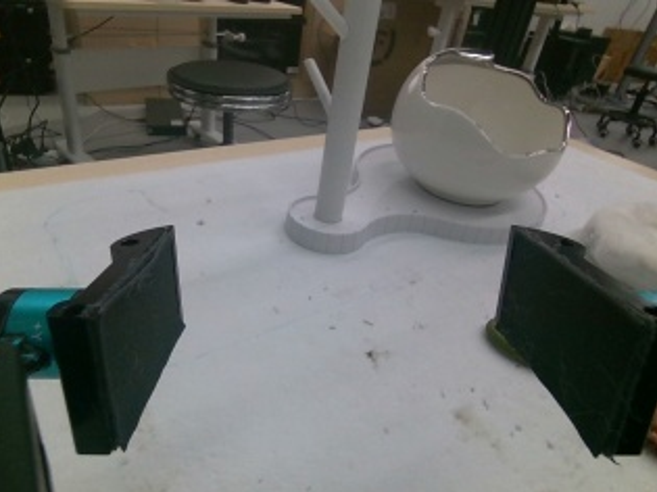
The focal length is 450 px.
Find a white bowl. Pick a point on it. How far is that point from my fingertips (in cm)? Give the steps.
Where the fingertips would meet: at (339, 280), depth ≈ 11.4 cm
White bowl: at (480, 132), depth ≈ 30.8 cm
Forward = object depth - fingertip depth = 30.8 - 11.4 = 19.4 cm
Right of the fingertips ≈ 11.3 cm
Down from the fingertips ≈ -8.8 cm
Distance = sqrt(forward^2 + right^2 + down^2) = sqrt(19.4^2 + 11.3^2 + (-8.8)^2) = 24.1 cm
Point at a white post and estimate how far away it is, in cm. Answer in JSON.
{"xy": [328, 178], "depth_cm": 30.3}
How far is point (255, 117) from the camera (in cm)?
238.6
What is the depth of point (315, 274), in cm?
28.6
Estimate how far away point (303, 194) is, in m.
0.375
